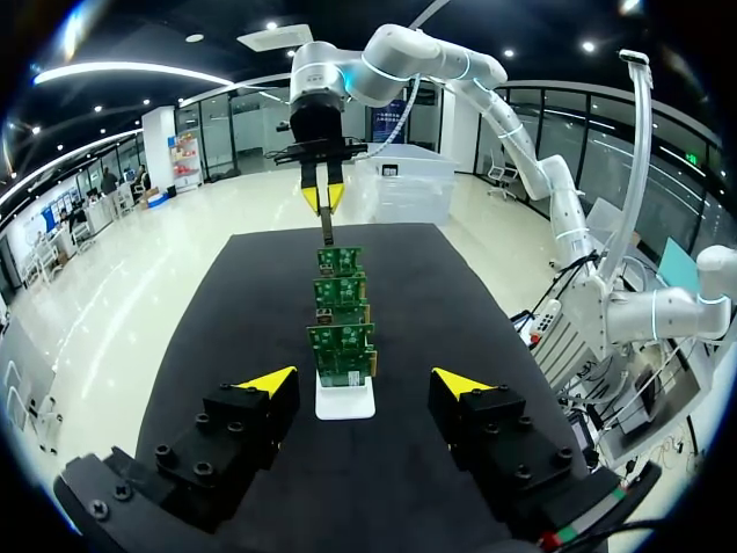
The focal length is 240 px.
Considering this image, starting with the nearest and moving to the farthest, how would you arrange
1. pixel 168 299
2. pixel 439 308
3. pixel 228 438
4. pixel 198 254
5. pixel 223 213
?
pixel 228 438 → pixel 439 308 → pixel 168 299 → pixel 198 254 → pixel 223 213

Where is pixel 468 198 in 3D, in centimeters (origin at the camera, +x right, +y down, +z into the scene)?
(176.8, -138.2, 391.2)

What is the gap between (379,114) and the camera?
417.5cm

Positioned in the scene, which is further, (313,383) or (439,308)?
(439,308)

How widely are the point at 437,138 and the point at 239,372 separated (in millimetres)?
5776

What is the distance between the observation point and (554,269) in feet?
7.108

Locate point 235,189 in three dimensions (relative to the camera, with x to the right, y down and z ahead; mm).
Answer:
(-2622, -1727, 4098)

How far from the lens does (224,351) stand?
36.0 cm

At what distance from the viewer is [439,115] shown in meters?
4.432

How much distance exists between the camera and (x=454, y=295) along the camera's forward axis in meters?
0.509

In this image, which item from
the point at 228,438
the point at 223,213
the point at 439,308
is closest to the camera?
the point at 228,438

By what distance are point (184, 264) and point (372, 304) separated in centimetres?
249.8

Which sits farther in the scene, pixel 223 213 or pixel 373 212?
pixel 223 213

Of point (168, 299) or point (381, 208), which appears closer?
point (168, 299)

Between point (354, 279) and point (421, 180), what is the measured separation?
236.8cm

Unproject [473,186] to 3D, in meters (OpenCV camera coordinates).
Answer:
(2.286, -1.989, 4.736)

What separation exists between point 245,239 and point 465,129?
545.0 cm

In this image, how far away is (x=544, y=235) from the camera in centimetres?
289.3

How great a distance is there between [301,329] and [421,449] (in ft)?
0.922

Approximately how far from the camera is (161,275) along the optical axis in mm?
1886

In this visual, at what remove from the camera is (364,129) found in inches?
183.51

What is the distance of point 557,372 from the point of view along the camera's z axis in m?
0.562

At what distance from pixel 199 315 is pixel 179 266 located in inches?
90.99
